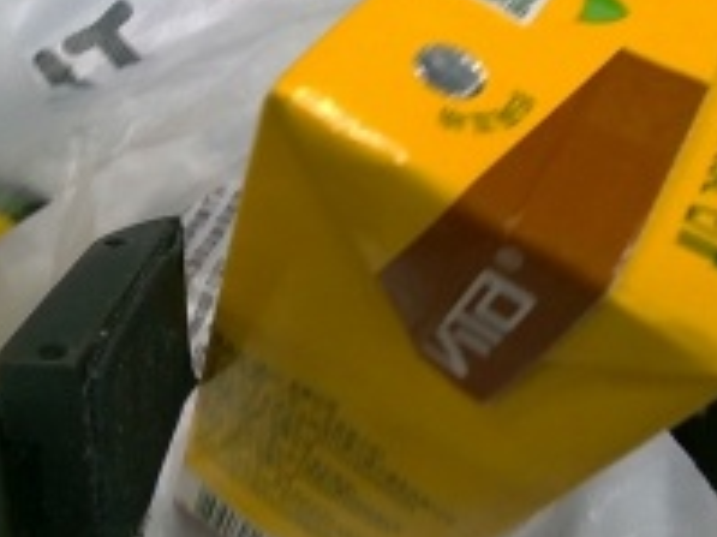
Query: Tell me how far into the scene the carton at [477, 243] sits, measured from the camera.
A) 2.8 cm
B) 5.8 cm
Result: B) 5.8 cm
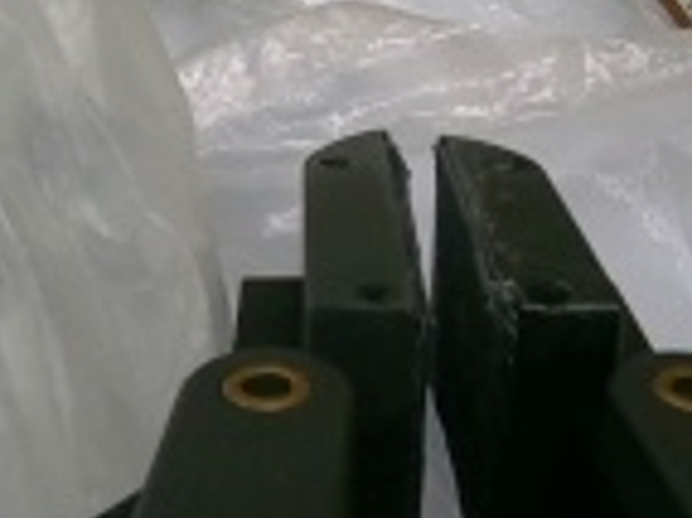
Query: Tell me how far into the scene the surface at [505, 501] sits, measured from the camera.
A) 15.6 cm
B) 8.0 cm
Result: B) 8.0 cm
